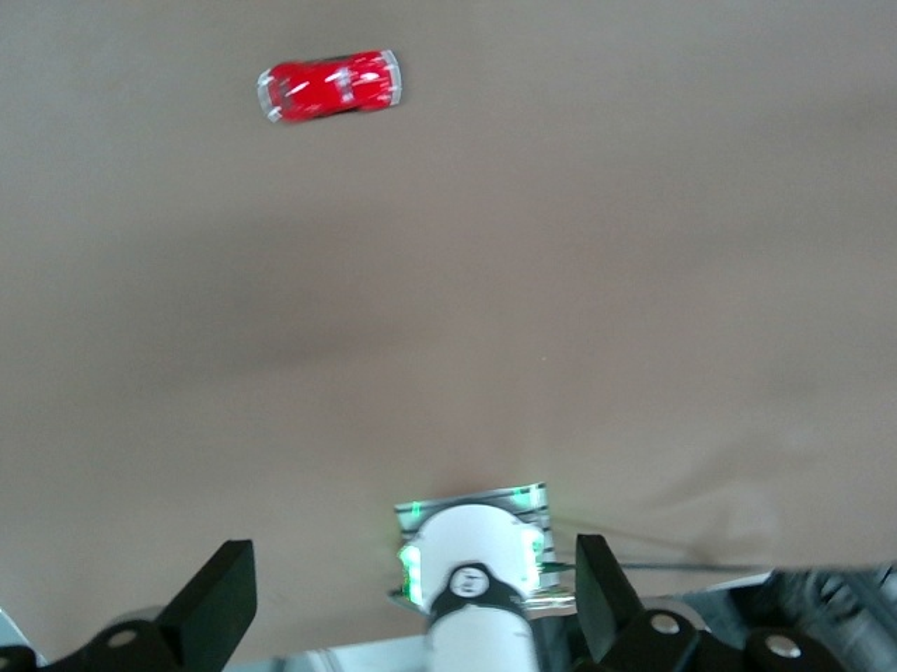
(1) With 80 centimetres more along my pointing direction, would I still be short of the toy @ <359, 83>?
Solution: No.
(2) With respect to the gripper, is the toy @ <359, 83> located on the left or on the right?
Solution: Left.
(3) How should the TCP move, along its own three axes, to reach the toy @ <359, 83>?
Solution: Left: 6.8 centimetres, up: 25.2 centimetres and forward: 30.9 centimetres.
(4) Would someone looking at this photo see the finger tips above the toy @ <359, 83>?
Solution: No.
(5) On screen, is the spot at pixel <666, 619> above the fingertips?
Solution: No.
